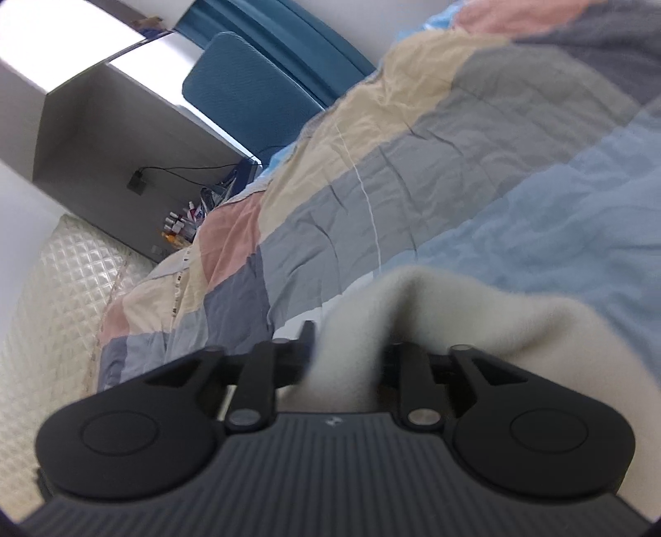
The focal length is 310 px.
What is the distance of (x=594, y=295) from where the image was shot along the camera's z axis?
0.115 metres

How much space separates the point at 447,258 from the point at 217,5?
2.020 m

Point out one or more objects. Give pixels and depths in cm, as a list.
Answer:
- teal headboard (243,91): 106.2 cm
- grey nightstand (103,136): 107.5 cm
- bedspread (413,165): 28.0 cm

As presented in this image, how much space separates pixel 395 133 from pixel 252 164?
1.061 meters

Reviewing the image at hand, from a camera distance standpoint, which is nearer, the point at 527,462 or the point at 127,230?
the point at 527,462

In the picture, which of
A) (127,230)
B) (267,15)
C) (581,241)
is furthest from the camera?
(267,15)

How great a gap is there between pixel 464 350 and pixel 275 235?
0.374 meters

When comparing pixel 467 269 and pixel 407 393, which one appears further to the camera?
pixel 467 269

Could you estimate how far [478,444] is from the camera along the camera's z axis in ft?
0.149

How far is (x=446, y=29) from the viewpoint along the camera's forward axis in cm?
32.4

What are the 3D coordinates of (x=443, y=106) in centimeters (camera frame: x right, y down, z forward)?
(11.3, -15.6, 27.8)

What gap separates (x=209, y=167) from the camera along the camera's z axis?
128.7 centimetres

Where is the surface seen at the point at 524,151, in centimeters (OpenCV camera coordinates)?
(14.0, -7.8, 18.6)

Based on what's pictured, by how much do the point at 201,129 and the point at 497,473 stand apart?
139.4 cm

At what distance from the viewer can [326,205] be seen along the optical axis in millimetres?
373

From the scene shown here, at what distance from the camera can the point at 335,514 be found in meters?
0.034

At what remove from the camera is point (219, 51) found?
3.068 feet

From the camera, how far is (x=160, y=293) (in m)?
0.704
